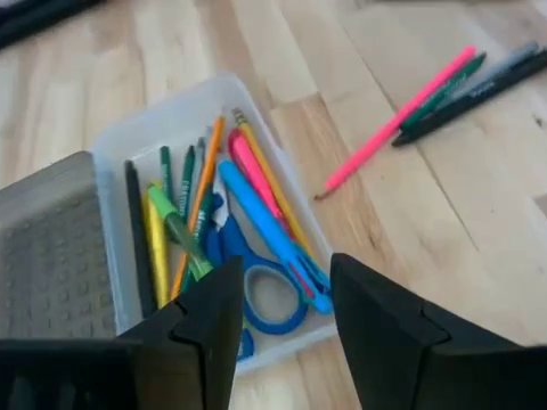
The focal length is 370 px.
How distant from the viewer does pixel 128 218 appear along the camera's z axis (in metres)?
0.273

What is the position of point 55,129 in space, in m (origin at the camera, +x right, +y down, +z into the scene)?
(-0.231, -0.080, 0.378)

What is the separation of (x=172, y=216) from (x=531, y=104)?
260mm

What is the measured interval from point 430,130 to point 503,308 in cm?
12.6

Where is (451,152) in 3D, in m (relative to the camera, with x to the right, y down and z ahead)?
(0.121, -0.036, 0.257)

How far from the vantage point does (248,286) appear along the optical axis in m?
0.229

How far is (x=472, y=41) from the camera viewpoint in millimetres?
299

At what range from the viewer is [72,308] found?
264mm

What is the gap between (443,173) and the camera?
9.87 inches

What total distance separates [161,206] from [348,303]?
20.3cm

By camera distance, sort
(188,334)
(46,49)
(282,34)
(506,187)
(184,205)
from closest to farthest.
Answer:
(188,334)
(506,187)
(184,205)
(282,34)
(46,49)

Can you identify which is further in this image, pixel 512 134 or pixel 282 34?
pixel 282 34

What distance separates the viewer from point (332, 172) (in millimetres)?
272

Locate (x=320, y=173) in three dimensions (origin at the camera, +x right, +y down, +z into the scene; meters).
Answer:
(0.034, -0.023, 0.273)

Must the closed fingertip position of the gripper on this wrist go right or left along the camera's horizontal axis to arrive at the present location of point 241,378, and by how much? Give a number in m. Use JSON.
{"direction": "left", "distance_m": 0.024}

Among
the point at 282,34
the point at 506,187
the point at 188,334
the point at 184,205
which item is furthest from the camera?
the point at 282,34

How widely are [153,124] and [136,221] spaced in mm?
86

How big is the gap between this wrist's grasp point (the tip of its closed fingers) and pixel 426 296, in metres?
0.140

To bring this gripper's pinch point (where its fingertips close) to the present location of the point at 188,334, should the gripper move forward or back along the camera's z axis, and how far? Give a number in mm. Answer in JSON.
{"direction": "back", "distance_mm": 49}

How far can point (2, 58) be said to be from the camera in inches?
18.93

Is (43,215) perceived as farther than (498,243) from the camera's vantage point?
Yes

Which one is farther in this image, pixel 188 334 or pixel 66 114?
pixel 66 114

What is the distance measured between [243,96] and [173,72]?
0.129 meters

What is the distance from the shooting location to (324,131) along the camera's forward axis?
0.291 meters

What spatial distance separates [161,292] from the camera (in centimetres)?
23.9

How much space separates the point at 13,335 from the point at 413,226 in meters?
0.298

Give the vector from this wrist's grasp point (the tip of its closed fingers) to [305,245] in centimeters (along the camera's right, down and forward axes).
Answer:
(1.6, 0.6, 12.9)
